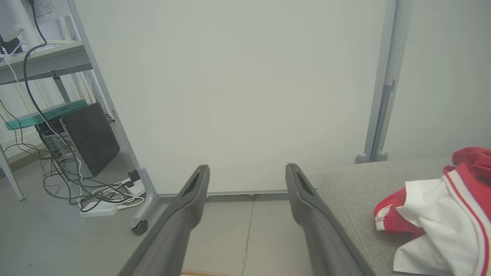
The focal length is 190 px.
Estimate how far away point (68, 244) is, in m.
0.821
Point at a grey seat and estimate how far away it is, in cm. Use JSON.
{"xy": [358, 184], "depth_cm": 40.8}
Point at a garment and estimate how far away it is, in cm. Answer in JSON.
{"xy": [439, 209], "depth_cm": 21.7}
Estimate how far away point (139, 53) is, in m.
0.640
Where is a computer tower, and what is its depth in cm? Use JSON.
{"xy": [82, 125], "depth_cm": 135.6}
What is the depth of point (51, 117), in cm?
112.7
